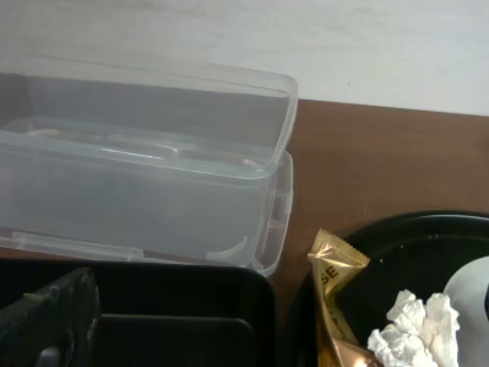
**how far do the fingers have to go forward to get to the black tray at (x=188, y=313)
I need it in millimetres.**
123

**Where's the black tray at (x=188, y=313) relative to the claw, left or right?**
left

